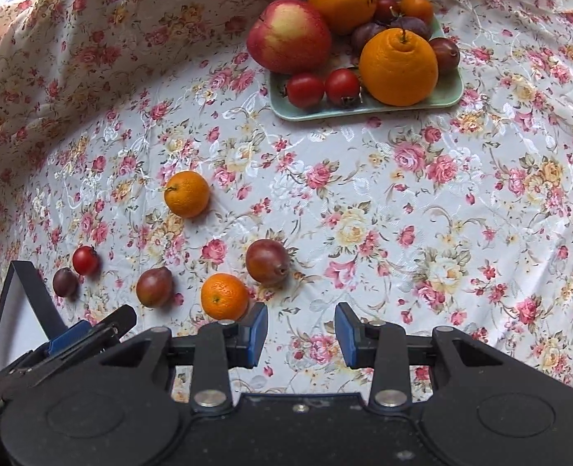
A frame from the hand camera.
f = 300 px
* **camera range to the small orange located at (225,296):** 23.8 centimeters
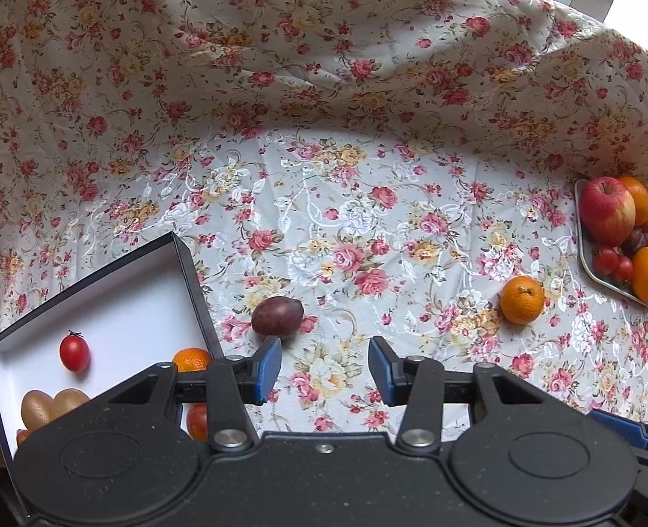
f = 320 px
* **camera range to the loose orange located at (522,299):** 23.0 centimeters
